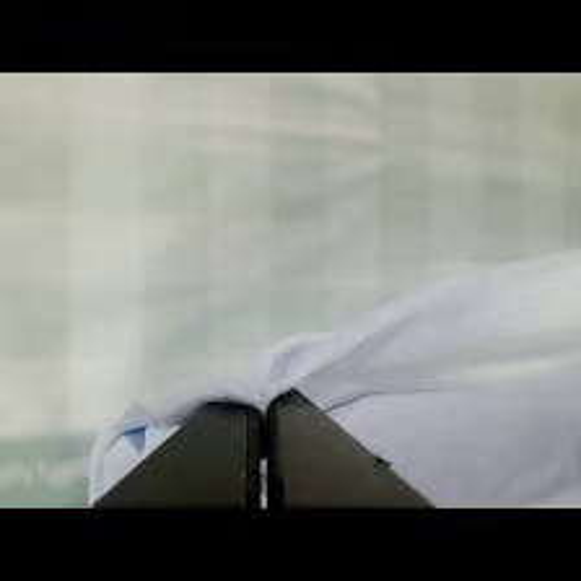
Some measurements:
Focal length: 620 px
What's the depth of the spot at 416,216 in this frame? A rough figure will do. 42 cm.
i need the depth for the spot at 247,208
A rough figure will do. 38 cm.
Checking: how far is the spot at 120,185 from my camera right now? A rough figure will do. 35 cm.
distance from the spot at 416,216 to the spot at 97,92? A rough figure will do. 22 cm.
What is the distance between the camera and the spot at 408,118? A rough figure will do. 42 cm.
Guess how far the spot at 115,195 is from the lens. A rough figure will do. 35 cm.
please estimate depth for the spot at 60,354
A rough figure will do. 34 cm.
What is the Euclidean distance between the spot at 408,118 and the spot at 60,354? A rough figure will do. 27 cm.
